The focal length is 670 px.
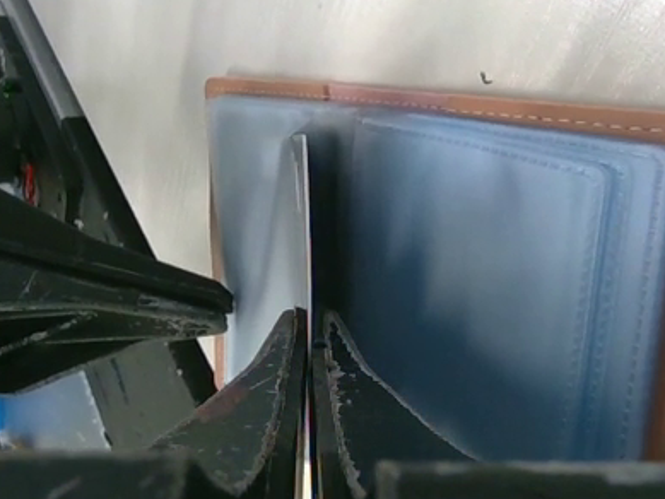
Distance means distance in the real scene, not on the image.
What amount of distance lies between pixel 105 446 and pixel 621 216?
0.349m

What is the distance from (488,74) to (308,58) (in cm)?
6.0

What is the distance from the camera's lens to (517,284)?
0.366ft

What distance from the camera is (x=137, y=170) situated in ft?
0.936

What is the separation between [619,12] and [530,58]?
1.7 centimetres

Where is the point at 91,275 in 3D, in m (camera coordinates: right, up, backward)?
(-0.065, -0.007, -0.180)

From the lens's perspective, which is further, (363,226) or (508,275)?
(363,226)

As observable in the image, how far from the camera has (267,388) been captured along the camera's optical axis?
0.097 m

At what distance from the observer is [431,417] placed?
0.136 m

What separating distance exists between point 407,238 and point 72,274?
9.6cm

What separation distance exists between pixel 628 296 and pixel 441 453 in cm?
3.9

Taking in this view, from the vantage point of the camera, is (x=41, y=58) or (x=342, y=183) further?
(x=41, y=58)

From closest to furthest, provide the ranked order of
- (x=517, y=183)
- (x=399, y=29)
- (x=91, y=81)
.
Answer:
1. (x=517, y=183)
2. (x=399, y=29)
3. (x=91, y=81)

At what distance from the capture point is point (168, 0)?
0.768 ft

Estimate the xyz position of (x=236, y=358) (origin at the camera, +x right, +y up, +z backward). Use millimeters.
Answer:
(-29, -33, -207)

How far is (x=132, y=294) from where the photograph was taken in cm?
18.4

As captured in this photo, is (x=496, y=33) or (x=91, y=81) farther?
(x=91, y=81)

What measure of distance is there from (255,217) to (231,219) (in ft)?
0.044

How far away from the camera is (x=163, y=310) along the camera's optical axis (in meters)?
0.186

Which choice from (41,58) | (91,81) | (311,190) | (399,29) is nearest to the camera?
(399,29)

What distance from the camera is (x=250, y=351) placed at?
0.197 meters

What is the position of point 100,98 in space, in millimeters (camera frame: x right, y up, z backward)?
(-110, 72, -315)

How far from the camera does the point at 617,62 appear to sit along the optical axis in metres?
0.100
